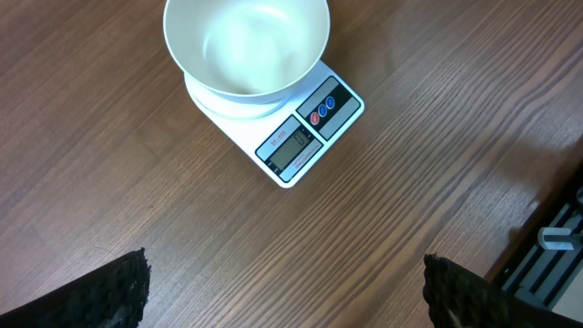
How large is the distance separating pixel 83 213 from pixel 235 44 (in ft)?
0.908

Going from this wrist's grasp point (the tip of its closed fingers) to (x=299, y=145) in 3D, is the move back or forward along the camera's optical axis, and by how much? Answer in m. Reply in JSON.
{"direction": "forward", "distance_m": 0.266}

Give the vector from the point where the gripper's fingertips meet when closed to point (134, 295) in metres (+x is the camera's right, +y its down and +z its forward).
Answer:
(-0.046, 0.005, -0.008)

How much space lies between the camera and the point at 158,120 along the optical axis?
0.379 m

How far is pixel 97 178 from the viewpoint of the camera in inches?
14.32

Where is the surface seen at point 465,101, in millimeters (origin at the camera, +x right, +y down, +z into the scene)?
(237, -86, 401)

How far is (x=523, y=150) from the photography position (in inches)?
15.47

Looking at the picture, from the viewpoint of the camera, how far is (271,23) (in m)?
0.360

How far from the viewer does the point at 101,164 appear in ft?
1.203

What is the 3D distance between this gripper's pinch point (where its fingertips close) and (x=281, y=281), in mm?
278

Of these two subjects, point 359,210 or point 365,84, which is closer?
point 359,210

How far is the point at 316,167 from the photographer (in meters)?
0.377

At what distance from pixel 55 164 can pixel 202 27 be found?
250mm

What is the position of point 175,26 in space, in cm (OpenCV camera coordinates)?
(-12.2, -14.3, 30.6)

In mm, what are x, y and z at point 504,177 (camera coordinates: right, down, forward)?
(279, 17, 386)

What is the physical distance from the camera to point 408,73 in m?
0.404

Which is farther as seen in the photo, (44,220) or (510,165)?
(510,165)

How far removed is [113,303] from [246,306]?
0.976 ft

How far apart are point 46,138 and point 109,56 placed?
0.130 metres

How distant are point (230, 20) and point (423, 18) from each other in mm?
271

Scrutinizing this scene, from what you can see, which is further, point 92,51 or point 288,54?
point 92,51

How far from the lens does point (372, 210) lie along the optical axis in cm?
37.1

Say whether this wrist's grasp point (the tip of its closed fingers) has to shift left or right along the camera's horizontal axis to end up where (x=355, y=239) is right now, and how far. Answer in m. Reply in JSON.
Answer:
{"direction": "right", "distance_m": 0.079}

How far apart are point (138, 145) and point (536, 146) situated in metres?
0.526

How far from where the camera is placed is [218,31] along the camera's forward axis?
35.4cm
